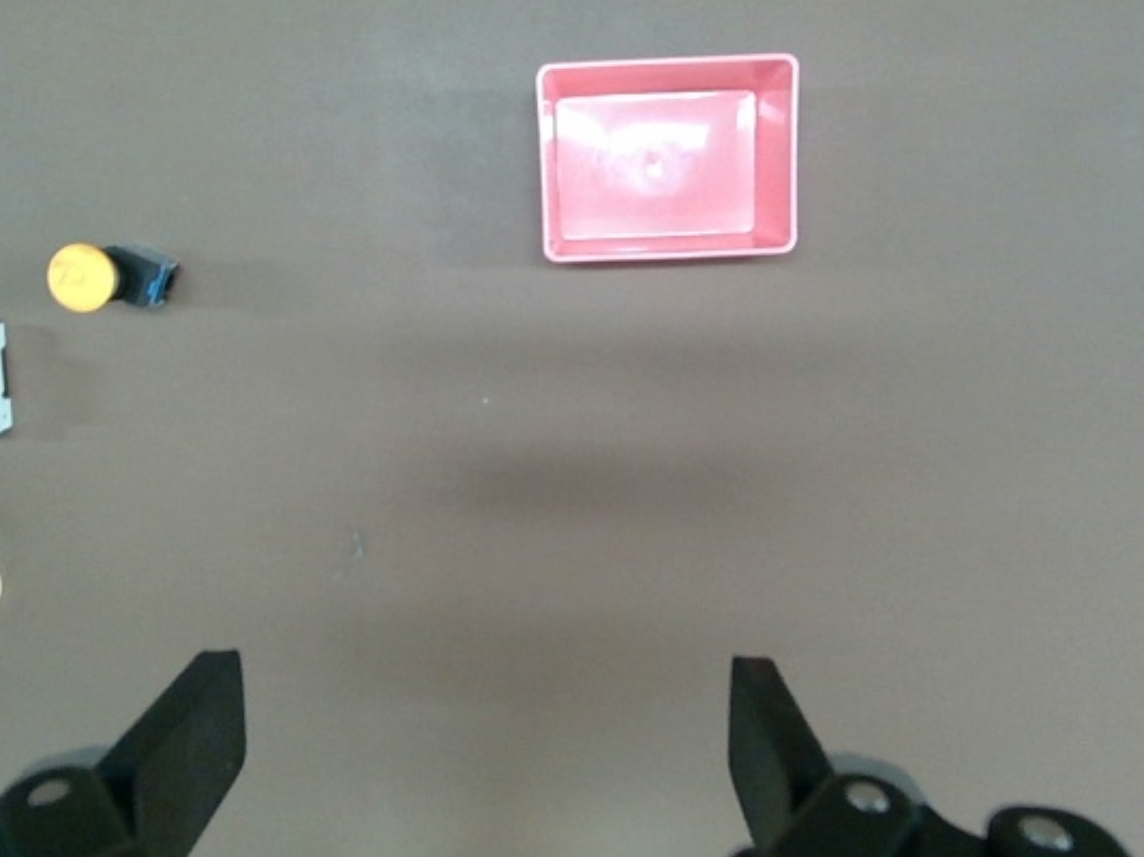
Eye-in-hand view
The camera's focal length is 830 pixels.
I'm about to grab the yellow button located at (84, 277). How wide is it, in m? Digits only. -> 0.038
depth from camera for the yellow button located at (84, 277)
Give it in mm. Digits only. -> 475
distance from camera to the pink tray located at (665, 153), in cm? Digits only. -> 52.8
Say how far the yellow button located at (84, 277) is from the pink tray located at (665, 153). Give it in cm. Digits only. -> 35.6
